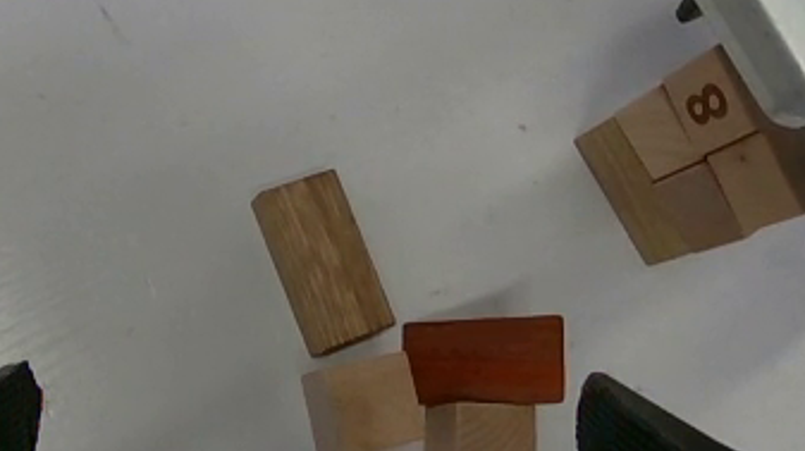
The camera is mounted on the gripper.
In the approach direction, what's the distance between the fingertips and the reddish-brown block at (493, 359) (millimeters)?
104 mm along the approach axis.
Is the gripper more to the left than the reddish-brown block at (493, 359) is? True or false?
True.
